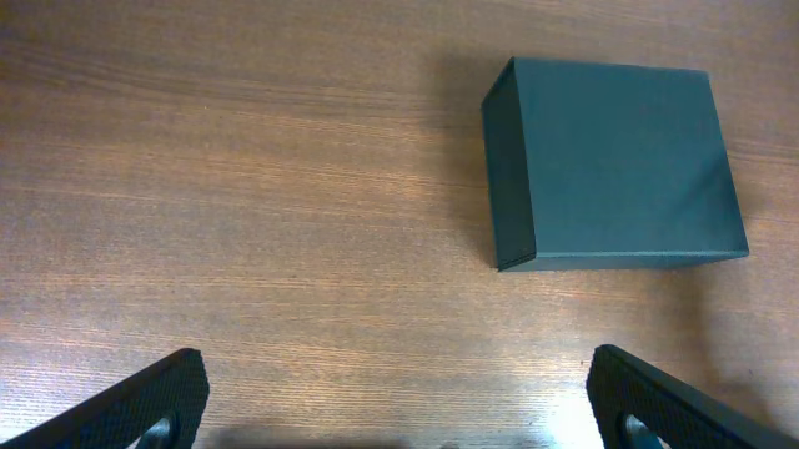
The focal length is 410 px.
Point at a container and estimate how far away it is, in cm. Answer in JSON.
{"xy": [618, 164], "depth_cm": 34.9}
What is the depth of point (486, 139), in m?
0.422
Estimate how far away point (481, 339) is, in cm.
38.1
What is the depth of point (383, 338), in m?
0.367
